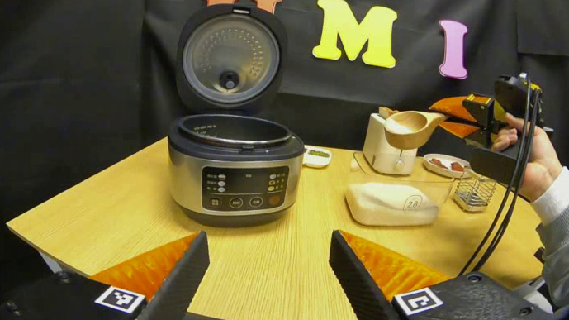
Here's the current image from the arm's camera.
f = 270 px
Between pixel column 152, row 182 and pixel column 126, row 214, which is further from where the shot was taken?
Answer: Pixel column 152, row 182.
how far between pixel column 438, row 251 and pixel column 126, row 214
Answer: ~21.0 in.
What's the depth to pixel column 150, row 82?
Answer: ~36.6 in.
